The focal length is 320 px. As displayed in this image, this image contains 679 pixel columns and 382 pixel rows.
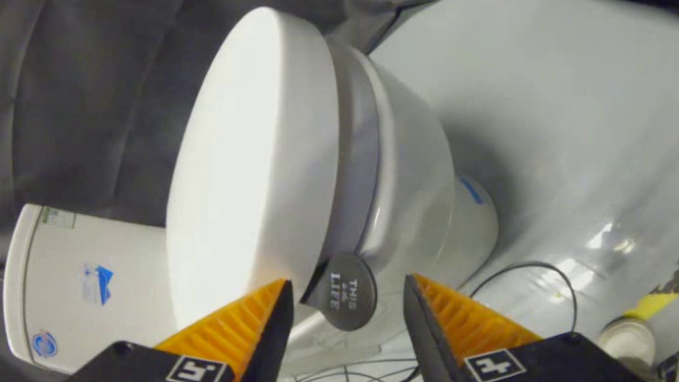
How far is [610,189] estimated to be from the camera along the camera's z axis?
0.34 meters

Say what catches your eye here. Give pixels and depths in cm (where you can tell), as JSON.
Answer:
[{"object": "black cloth wall", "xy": [121, 54], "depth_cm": 65.2}, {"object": "small white container", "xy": [626, 339]}, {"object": "tank", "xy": [86, 286]}, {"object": "yellow scrap", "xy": [651, 304]}, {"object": "glossy white floor", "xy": [592, 123], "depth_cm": 36.8}]

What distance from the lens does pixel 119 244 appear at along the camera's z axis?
0.46 m

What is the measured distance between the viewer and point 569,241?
0.38 metres

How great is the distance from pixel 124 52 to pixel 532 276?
111.4 centimetres

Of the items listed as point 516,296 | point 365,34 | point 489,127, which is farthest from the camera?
point 365,34

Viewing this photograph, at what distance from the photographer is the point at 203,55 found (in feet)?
2.63

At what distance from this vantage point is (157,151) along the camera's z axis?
923 mm

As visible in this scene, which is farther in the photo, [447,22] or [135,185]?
[135,185]

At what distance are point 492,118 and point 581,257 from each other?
32.7cm

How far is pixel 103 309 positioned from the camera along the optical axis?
34.7cm

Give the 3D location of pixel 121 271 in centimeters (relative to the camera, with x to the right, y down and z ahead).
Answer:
(-36.6, 16.9, 42.4)

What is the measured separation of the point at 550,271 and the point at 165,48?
3.534ft

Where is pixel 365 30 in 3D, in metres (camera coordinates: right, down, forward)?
(0.077, -0.547, 0.834)

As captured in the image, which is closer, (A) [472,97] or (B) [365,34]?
(A) [472,97]

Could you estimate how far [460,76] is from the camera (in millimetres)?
589

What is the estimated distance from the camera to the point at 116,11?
21.81 inches

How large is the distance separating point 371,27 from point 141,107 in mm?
759
